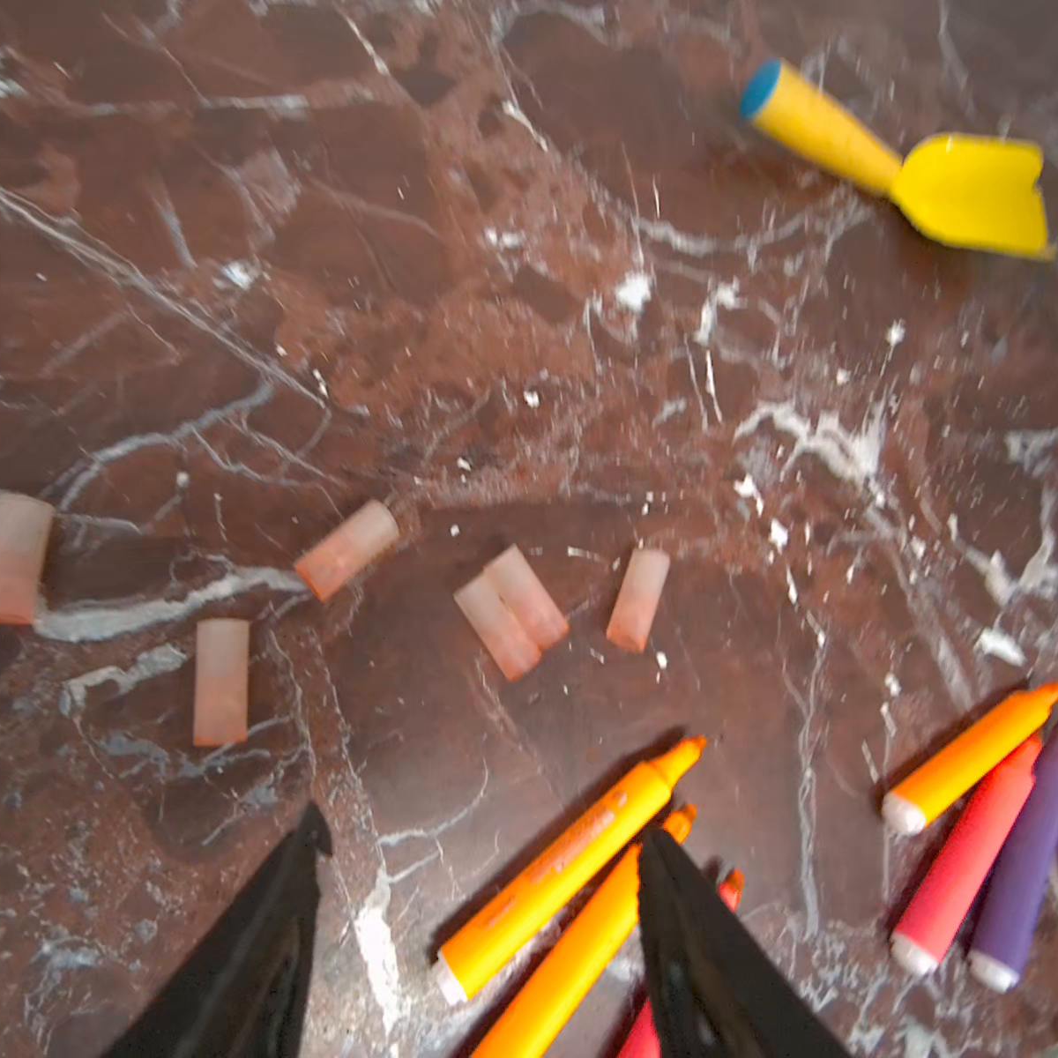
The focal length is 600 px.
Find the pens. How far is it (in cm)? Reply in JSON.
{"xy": [558, 879], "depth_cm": 20.3}
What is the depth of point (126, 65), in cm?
23.8
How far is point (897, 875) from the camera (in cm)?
25.0
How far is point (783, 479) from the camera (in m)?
0.280
